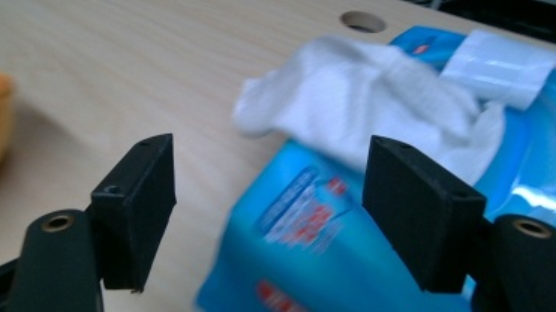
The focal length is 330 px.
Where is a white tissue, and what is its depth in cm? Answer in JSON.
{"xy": [351, 90], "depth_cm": 14.3}
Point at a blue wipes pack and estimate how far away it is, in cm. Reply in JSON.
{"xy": [307, 258], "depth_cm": 10.8}
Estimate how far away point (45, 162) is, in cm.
20.9
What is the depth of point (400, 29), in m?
0.347
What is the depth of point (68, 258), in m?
0.054
